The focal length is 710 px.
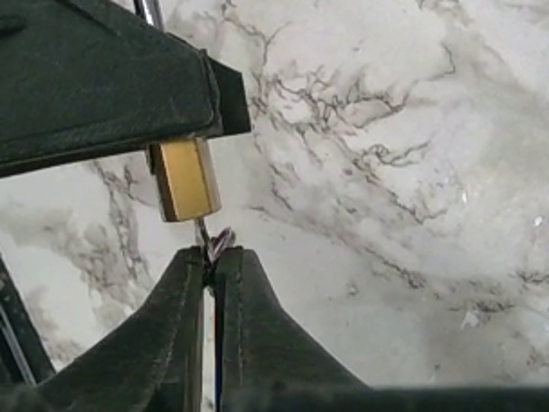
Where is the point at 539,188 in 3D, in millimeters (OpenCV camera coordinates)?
(101, -7, 273)

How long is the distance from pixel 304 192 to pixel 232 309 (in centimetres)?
22.7

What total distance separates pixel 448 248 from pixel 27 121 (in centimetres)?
20.1

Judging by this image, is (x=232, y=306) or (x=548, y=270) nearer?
(x=232, y=306)

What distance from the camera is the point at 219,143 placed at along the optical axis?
37.4 cm

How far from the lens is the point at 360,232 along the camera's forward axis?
1.017ft

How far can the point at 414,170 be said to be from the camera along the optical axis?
1.001ft

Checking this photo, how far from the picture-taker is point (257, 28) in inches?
15.26

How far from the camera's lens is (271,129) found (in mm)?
357

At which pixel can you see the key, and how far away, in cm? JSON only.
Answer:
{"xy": [206, 246], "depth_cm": 14.2}

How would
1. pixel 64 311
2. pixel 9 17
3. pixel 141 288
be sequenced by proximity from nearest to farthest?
pixel 9 17 → pixel 141 288 → pixel 64 311

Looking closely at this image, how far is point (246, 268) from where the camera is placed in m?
0.130

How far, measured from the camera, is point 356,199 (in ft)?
1.038

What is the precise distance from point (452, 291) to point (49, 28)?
0.202m

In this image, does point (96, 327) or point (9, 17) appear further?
point (96, 327)

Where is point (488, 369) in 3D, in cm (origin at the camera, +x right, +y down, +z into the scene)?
(7.8, 5.9, 26.2)

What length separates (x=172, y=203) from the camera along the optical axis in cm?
12.9

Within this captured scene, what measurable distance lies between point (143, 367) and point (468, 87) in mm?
249
